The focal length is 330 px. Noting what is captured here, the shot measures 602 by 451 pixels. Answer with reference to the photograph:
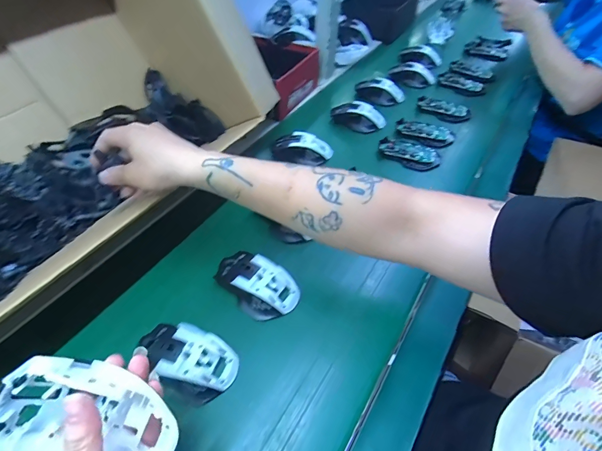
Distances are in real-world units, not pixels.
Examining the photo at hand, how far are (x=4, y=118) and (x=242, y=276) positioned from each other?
1.389ft

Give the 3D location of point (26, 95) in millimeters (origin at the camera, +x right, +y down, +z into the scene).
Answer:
(-402, -191, 477)

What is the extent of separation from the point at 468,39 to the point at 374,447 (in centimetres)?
103.6

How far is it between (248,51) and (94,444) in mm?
619

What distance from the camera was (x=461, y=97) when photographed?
75.9 cm

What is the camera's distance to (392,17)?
1.04m

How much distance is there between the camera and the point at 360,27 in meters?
0.91

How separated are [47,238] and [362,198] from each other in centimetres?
39.7

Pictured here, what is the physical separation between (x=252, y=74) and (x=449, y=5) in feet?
2.96

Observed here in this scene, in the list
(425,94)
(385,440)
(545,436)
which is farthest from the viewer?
(425,94)

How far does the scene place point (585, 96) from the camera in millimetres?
676

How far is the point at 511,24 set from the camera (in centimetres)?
79.5

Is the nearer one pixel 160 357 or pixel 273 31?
pixel 160 357

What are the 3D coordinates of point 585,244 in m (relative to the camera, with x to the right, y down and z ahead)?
(0.188, 0.013, 0.215)

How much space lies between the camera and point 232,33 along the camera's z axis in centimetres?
59.6

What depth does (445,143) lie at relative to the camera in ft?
2.12

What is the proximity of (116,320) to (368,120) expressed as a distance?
1.849ft

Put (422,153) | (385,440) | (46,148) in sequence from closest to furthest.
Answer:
1. (385,440)
2. (46,148)
3. (422,153)

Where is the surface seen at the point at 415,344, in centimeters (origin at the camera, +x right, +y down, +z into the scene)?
(13.9, 14.5, 39.6)

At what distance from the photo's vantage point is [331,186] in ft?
1.05

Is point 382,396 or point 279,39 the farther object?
point 279,39

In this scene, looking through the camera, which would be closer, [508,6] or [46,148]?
[46,148]

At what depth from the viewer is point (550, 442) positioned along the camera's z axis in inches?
8.47
